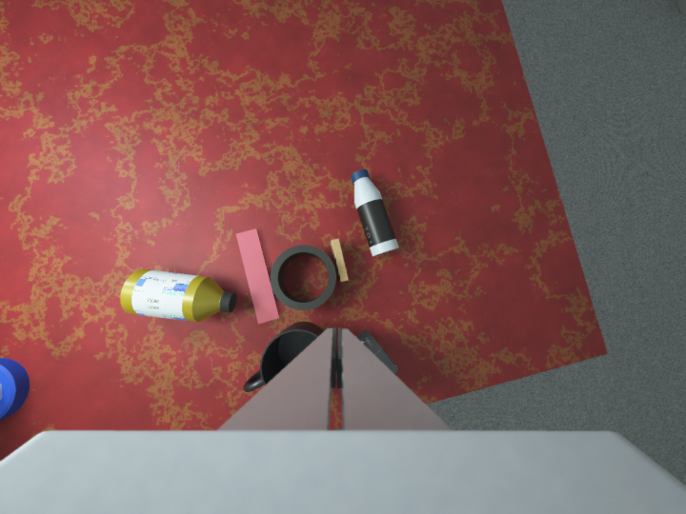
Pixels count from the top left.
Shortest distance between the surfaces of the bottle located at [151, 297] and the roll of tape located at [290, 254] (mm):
58
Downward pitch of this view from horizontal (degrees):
83
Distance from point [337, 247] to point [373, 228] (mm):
65
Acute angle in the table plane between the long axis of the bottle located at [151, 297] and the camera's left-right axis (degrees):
7
